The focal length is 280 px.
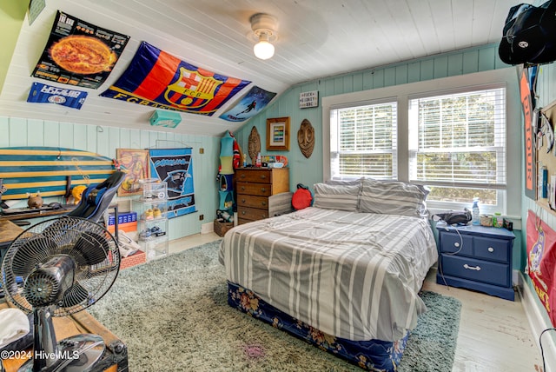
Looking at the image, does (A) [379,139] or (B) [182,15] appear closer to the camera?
(B) [182,15]

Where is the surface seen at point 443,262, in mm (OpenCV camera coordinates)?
(1616, 742, 2721)

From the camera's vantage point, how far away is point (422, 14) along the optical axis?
7.39 feet

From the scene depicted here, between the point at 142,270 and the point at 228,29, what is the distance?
2627mm

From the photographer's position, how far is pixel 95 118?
3.21 m

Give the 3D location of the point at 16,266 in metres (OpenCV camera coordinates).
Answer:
(-0.86, 0.26, 0.92)

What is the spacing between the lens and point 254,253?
6.89 feet

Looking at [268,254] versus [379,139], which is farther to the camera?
[379,139]

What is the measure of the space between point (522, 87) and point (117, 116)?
13.1 feet

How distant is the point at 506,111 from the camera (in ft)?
9.00

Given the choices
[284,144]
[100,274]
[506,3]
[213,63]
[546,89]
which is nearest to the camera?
[100,274]

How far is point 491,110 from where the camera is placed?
285cm

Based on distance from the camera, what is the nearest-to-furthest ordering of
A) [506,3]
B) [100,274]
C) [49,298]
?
[49,298], [100,274], [506,3]

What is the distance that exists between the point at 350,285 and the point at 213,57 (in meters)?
2.69

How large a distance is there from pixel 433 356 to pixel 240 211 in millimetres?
3096

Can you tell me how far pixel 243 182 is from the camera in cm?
428

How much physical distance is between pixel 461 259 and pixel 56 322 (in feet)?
9.99

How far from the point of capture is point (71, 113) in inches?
117

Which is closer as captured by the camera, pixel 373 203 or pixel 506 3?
pixel 506 3

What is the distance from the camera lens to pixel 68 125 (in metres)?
3.11

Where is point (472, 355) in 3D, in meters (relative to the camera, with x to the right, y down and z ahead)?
(1.23, 1.07, 1.77)

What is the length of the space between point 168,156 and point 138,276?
5.95ft

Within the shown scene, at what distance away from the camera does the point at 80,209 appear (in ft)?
5.73
